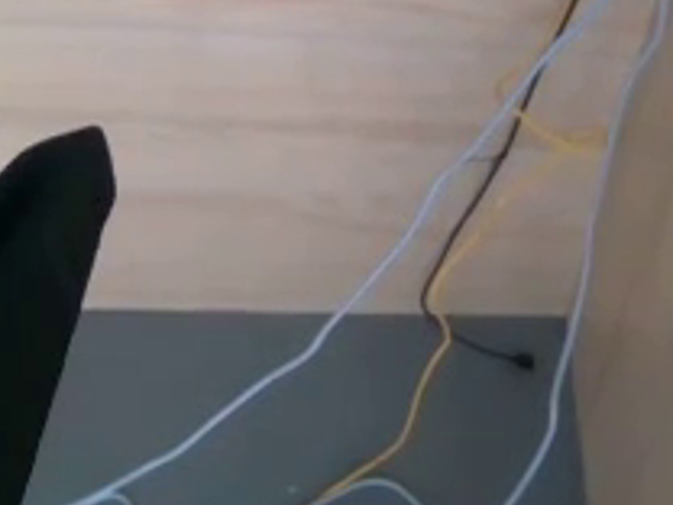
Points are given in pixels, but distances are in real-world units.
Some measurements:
The distance of the spot at (457, 192) from the spot at (632, 464) is about 33 cm.
The distance of the spot at (202, 377) from the spot at (88, 66) is about 40 cm.
The spot at (428, 276) is more remote from the camera than the spot at (88, 66) by 21 cm.
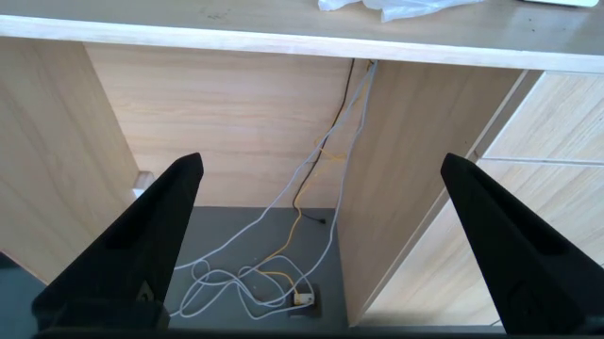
The distance of the spot at (110, 74) from the spot at (182, 199) is about 94 cm.
The distance of the spot at (61, 244) from the spot at (345, 133) is about 80 cm.
The spot at (345, 133) is more remote from the camera than the spot at (465, 15) by 70 cm.
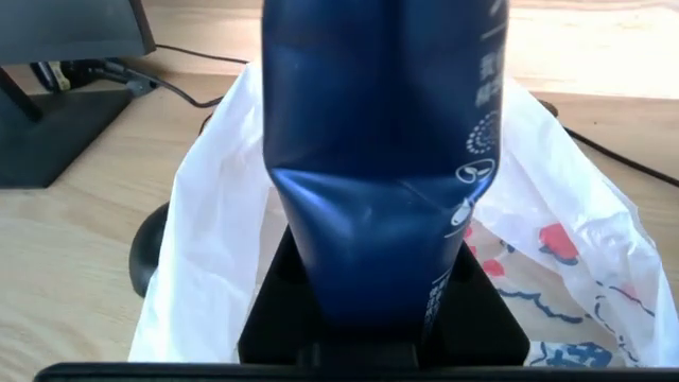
The distance of the spot at (241, 233) from the spot at (38, 357) is about 16 cm.
The distance of the spot at (263, 247) from the spot at (532, 257) is about 19 cm.
The spot at (241, 233) is more remote from the camera than the spot at (201, 301) by 5 cm.
